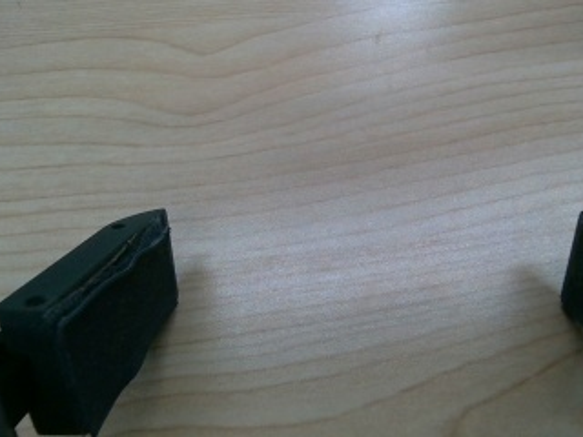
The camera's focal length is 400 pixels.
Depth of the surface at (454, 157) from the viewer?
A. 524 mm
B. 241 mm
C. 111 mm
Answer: C
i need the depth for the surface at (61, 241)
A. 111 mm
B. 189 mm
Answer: A
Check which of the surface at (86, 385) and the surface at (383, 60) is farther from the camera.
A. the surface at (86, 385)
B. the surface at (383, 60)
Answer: B
